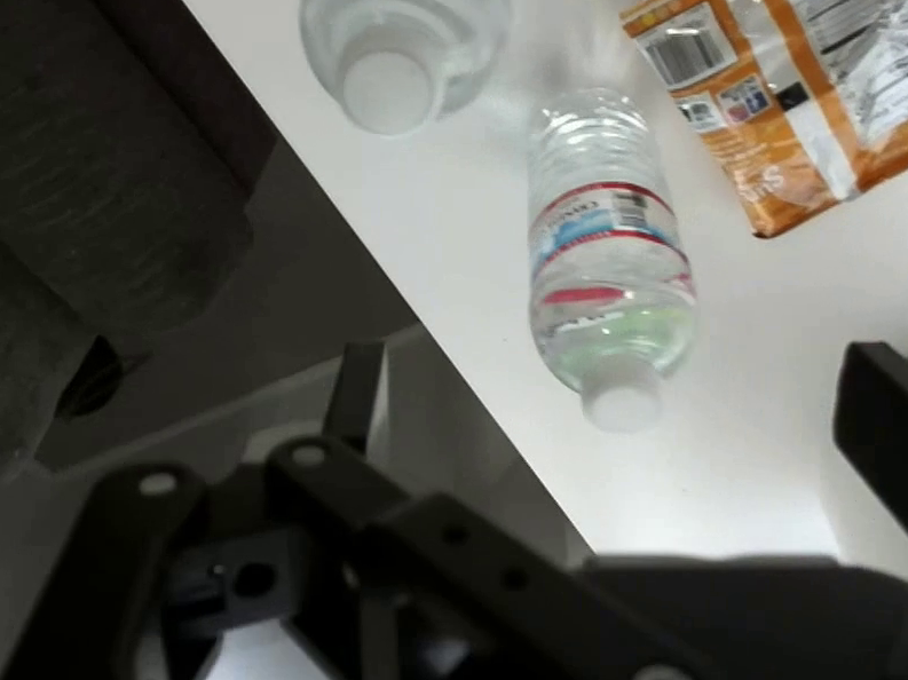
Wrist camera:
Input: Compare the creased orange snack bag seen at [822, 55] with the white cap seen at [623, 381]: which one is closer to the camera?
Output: The white cap, I think.
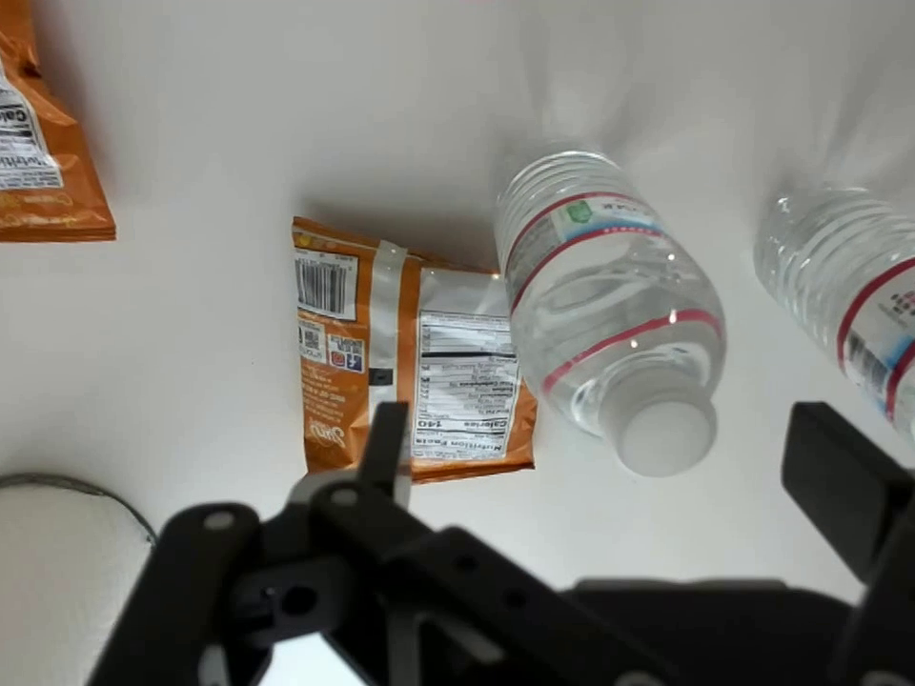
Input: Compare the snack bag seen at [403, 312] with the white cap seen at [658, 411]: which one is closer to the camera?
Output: The white cap, I think.
